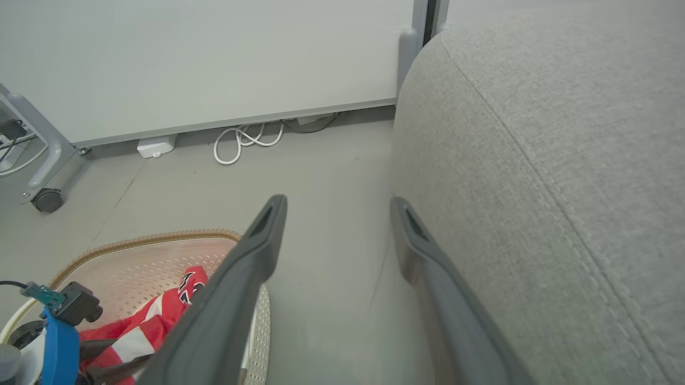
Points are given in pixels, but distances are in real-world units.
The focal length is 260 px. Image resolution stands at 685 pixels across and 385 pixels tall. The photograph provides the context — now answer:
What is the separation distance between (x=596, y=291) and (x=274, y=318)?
42.6 centimetres

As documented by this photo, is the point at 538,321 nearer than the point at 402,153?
Yes

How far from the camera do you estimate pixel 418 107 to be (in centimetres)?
27.8

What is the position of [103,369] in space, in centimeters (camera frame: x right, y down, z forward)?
(-26.4, 19.9, 27.1)

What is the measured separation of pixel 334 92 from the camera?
657mm

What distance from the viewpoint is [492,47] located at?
227 millimetres

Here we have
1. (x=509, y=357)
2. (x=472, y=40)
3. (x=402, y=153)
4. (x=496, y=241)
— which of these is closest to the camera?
(x=509, y=357)

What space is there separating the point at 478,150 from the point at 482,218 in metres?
0.05

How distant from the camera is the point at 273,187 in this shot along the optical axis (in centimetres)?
61.8

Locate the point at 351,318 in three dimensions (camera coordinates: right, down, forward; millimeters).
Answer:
(18, 207, 417)

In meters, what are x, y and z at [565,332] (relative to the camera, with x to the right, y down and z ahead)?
(0.099, 0.063, 0.109)

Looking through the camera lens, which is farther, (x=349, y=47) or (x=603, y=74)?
(x=349, y=47)

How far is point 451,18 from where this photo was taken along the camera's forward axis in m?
0.55

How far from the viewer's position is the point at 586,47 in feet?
0.61

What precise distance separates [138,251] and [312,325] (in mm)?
282

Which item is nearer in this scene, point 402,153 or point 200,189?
point 402,153

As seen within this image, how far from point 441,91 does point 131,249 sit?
1.472ft

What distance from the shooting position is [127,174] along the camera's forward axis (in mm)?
710

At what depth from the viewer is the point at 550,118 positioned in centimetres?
15.6

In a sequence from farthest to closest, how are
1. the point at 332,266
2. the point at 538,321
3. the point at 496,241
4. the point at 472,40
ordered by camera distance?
the point at 332,266, the point at 472,40, the point at 496,241, the point at 538,321

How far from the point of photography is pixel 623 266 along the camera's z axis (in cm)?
10.2

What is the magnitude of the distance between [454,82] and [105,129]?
0.87 m

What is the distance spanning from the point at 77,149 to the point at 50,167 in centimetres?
12.9
